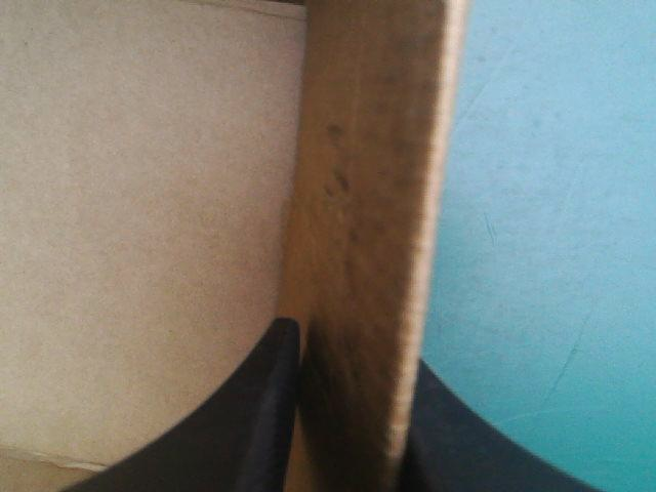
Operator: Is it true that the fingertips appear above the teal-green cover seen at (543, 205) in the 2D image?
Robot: No.
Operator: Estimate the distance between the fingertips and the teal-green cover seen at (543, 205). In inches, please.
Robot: Approx. 4.1 inches.
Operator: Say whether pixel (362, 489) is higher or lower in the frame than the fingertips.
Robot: Lower.
